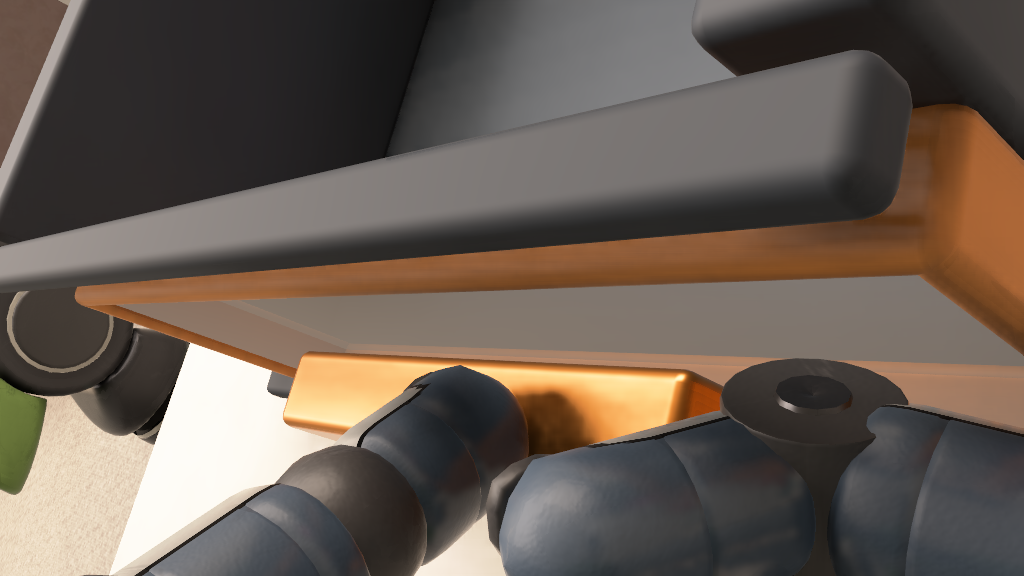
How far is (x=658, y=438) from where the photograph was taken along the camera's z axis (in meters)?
0.083

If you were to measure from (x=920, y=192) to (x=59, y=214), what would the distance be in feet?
0.663

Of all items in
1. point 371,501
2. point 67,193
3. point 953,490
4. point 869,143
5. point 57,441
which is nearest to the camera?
point 869,143

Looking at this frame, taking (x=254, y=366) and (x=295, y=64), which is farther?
(x=254, y=366)

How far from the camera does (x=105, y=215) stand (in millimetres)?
225

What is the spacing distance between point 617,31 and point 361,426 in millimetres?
134

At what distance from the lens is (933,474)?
7.7 cm

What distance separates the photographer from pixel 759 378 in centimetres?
9.1

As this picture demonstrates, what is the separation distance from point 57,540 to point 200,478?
2646mm

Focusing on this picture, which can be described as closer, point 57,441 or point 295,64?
point 295,64

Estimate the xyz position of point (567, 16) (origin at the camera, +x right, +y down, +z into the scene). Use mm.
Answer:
(13, -65, 235)

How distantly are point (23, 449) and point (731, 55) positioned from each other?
1.575 ft

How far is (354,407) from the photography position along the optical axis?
157 millimetres

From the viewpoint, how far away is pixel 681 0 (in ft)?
0.673

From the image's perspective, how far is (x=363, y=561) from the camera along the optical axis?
0.096 metres

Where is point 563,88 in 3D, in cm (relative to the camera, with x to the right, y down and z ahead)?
(1.2, -4.6, 22.5)

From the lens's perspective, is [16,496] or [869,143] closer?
[869,143]

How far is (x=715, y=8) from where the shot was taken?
0.205ft

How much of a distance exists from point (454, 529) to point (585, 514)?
3.6cm

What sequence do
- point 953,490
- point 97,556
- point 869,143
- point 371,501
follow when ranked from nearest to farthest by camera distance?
point 869,143 < point 953,490 < point 371,501 < point 97,556

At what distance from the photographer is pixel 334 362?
0.166 meters

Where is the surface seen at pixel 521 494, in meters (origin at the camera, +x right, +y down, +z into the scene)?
(0.001, 0.017, 0.081)
